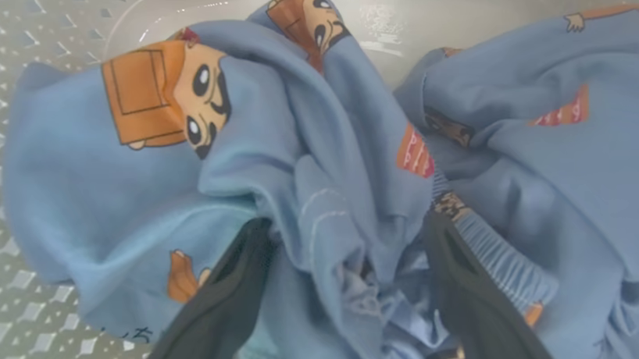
The direct distance between the blue clothes at 562,141 and pixel 276,277 works out to 3.2 inches.
Comparing pixel 276,277 and pixel 148,145, the more distant object is pixel 148,145.
The picture puts the blue clothes at 562,141 at a depth of 3.8 inches.
From the viewpoint of this photo, pixel 412,158 is 4.1 inches away.
The actual distance between pixel 300,104 and pixel 65,121 is close to 2.9 inches.
From the camera's viewpoint, the closer of pixel 542,299 and pixel 65,121 is pixel 542,299.
